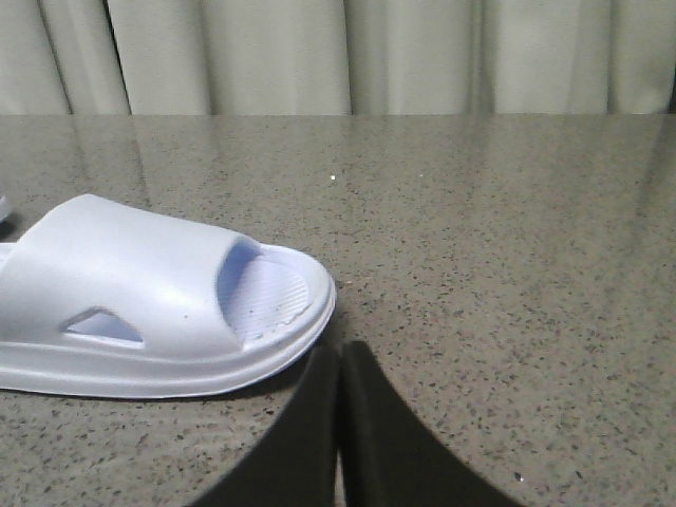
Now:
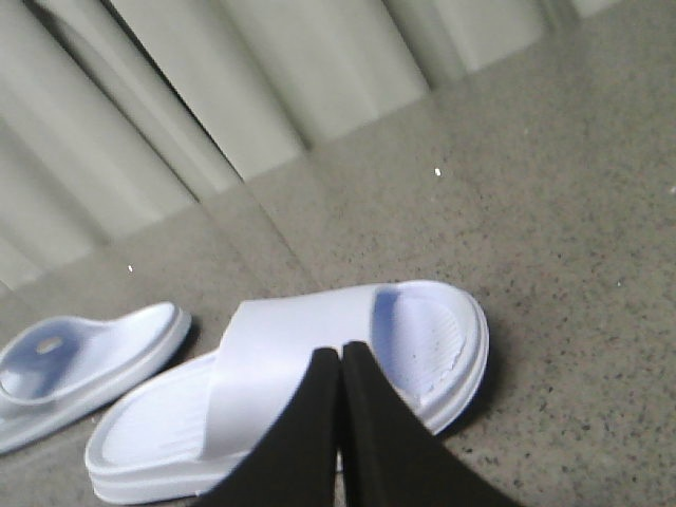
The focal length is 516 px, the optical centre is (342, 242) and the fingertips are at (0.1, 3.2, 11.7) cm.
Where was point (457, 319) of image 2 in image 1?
[309, 288]
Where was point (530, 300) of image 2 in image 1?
[377, 304]
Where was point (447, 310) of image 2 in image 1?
[302, 279]
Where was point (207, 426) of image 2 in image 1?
out of view
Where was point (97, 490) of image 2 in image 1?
out of view
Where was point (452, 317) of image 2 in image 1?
[304, 286]
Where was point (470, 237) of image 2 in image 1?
[342, 238]
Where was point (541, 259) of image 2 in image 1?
[398, 275]
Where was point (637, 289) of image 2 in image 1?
[470, 323]
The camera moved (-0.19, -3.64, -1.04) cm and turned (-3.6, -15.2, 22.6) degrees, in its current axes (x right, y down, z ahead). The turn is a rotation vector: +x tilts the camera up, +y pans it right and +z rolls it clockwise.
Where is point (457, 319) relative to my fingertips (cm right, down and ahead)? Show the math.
In image 1: (309, 288)
Lens distortion: small
Without the rotation = (309, 288) rotated by (3.6, 15.2, -22.6) degrees = (458, 239)
Disparity in y = 239 - 319 = -80 px
Pixels from centre = 239 - 242 = -3 px
Depth = (focal length * move down - pixels from centre * move ahead) / disparity = (516 * (-3.64) - (-3) * (-1.04)) / (-80) = (-1878.24 - 3.12) / (-80) = -1881.36 / (-80) = 23.5 cm
Right of the camera = (x - centre x) * depth / focal length = (457 - 342) * 23.5 / 516 = 5.2 cm
Down from the camera = (y - centre y) * depth / focal length = (319 - 242) * 23.5 / 516 = 3.5 cm
From the fingertips = (right, down, depth) - fingertips = (5.2, 3.5, 23.5) - (0.1, 3.2, 11.7) = (5.1, 0.3, 11.8) cm
Is that point where the fingertips would close? no
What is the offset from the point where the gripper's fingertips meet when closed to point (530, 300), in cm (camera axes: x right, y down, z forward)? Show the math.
In image 1: (377, 304)
Lens distortion: small
Without the rotation = (377, 304) rotated by (3.6, 15.2, -22.6) degrees = (533, 228)
Disparity in y = 228 - 300 = -72 px
Pixels from centre = 228 - 242 = -14 px
Depth = (focal length * move down - pixels from centre * move ahead) / disparity = (516 * (-3.64) - (-14) * (-1.04)) / (-72) = (-1878.24 - 14.56) / (-72) = -1892.8 / (-72) = 26.3 cm
Right of the camera = (x - centre x) * depth / focal length = (530 - 342) * 26.3 / 516 = 9.6 cm
Down from the camera = (y - centre y) * depth / focal length = (300 - 242) * 26.3 / 516 = 3.0 cm
From the fingertips = (right, down, depth) - fingertips = (9.6, 3.0, 26.3) - (0.1, 3.2, 11.7) = (9.5, -0.2, 14.6) cm
Is that point where the fingertips would close? no
